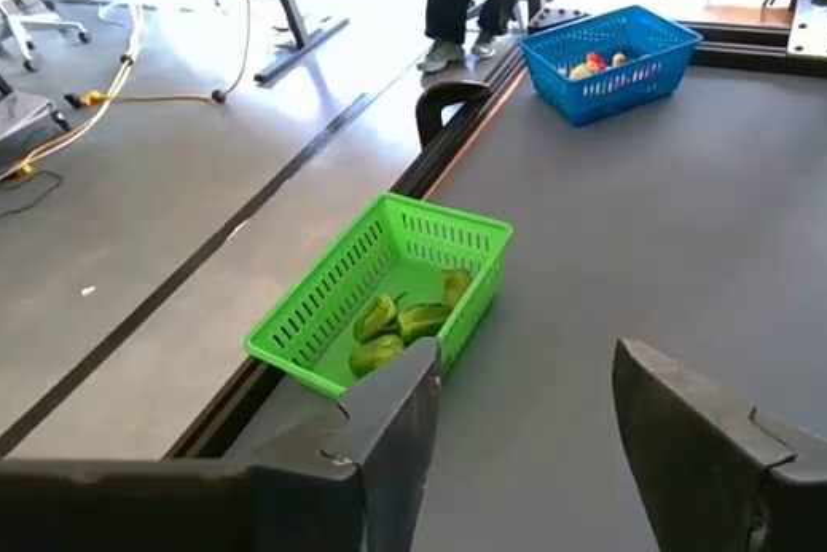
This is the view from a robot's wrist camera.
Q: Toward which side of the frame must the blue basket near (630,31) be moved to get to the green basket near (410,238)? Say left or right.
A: left
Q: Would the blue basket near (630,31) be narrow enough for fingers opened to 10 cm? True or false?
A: false
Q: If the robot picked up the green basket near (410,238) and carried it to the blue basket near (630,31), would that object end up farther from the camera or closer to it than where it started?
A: farther
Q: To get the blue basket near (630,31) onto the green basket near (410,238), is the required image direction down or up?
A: down
